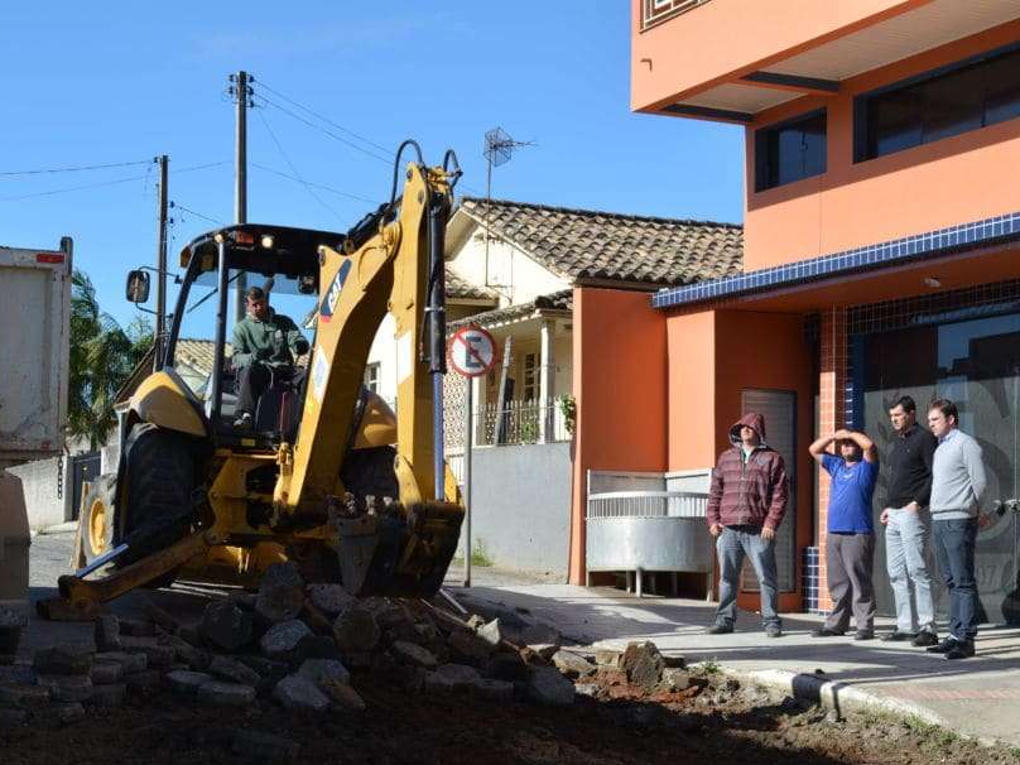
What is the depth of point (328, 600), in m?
9.258
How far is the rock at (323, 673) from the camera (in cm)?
794.9
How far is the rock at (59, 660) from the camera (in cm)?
746.9
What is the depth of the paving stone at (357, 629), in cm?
872.7
